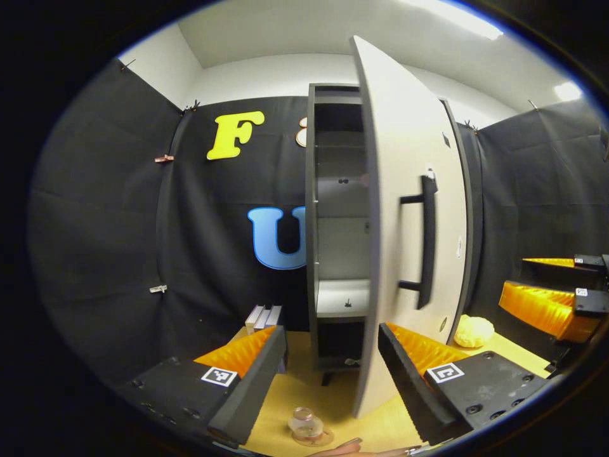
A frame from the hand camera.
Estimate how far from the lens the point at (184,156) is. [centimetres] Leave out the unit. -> 87.0
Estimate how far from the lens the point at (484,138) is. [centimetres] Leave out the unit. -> 76.3
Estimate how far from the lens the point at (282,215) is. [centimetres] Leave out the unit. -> 87.3
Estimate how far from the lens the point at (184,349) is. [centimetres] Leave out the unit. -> 86.3
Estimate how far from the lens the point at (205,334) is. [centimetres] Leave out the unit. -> 88.0
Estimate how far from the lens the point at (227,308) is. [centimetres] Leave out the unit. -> 87.6
